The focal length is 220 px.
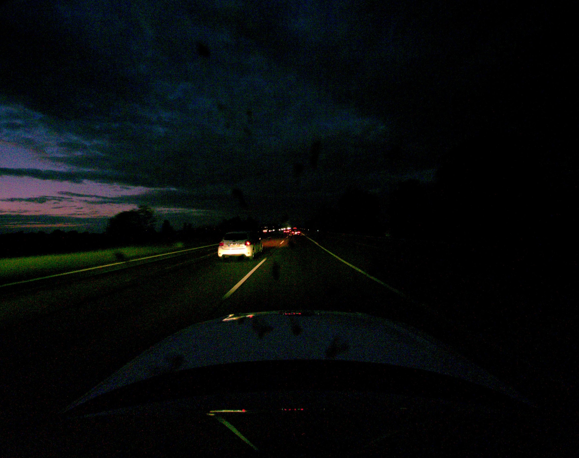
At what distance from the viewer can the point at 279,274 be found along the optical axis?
7352 mm

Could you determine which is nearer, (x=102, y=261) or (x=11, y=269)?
(x=11, y=269)

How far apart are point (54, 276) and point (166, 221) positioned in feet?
178

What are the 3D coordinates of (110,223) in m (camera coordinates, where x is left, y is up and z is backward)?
(35.29, 0.80, -41.86)

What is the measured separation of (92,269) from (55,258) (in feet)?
4.29

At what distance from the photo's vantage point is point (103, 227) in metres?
41.6

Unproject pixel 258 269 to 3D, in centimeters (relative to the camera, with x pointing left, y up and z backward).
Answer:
(136, -158, -834)

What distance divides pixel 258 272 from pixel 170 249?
12380mm

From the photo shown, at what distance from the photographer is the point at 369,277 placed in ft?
21.5

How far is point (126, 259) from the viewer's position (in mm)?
11897

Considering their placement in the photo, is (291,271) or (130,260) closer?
(291,271)

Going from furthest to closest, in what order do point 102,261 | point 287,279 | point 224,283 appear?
1. point 102,261
2. point 287,279
3. point 224,283

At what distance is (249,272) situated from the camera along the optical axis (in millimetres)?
7732

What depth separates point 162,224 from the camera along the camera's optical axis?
55479mm

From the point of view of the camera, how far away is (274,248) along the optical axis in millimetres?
17694

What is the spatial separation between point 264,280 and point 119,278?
151 inches

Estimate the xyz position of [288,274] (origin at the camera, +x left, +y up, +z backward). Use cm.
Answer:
(16, -154, -717)

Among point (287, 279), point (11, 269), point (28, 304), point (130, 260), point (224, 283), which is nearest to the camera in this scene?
point (28, 304)

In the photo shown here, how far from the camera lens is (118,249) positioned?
12.0 m

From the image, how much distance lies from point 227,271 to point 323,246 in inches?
463

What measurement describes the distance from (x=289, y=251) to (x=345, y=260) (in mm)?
5311

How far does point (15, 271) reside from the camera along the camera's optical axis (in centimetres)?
740

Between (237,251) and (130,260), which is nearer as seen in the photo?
(237,251)
